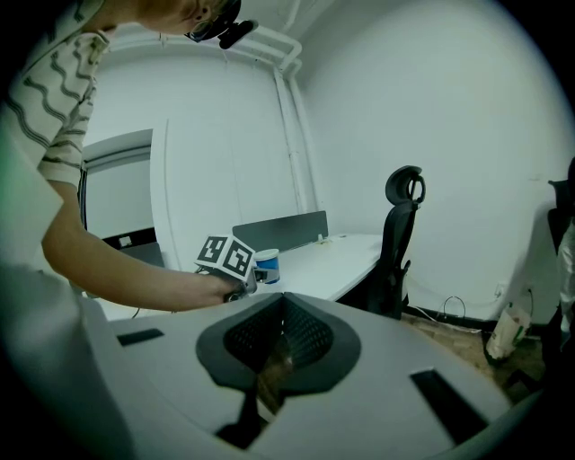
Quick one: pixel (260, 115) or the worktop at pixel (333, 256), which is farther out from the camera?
pixel (260, 115)
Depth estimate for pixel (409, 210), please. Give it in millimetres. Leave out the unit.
433
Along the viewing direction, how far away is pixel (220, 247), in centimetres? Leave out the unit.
22.1
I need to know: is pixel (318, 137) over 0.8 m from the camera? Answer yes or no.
Yes
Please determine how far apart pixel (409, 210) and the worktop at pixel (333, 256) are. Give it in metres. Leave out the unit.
0.441
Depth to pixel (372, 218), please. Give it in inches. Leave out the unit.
39.3
